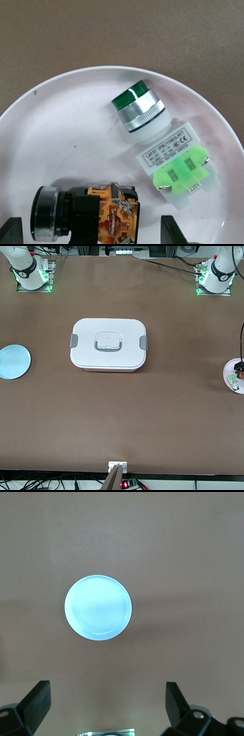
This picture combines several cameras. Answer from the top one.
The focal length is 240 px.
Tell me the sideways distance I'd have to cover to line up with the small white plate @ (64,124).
0.8 inches left
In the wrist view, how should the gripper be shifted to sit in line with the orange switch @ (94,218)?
0.1 inches right, then 0.5 inches up
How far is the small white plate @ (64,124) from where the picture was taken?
6.4 inches
